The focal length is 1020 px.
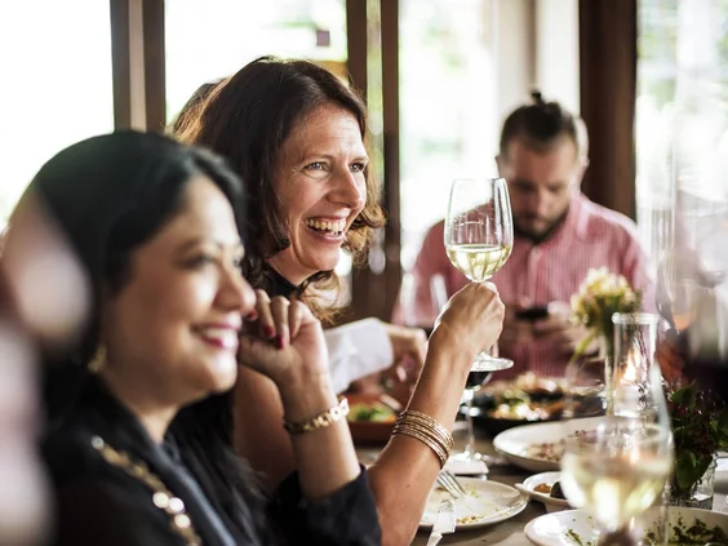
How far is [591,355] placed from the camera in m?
2.86

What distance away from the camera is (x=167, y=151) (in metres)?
1.12

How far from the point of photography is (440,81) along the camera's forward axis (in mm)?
5171

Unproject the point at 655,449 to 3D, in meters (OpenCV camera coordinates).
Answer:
(0.30, 0.19, 1.07)

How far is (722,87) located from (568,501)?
8.61 ft

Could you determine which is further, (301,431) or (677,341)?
(677,341)

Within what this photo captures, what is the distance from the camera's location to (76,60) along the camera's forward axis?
155 inches

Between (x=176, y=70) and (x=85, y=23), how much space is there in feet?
1.62

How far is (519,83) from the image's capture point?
4900 mm

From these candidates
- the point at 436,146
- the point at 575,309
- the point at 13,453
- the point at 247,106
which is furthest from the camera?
the point at 436,146

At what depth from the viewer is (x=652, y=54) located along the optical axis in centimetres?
423

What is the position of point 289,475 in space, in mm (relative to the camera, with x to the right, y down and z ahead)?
(-105, 287, 1449)

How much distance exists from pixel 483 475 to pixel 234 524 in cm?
81

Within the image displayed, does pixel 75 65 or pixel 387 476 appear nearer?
pixel 387 476

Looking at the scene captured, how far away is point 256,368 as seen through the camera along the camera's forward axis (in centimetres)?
137

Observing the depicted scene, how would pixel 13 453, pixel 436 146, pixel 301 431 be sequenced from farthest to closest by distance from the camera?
pixel 436 146 → pixel 301 431 → pixel 13 453

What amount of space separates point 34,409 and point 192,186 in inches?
11.4

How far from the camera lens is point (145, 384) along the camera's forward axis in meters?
1.08

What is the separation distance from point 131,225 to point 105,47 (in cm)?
305

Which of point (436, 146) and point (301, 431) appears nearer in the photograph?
point (301, 431)

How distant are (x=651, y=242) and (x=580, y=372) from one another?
2.18 metres

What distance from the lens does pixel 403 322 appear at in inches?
128

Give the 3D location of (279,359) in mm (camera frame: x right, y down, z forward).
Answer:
(-112, 115, 1358)
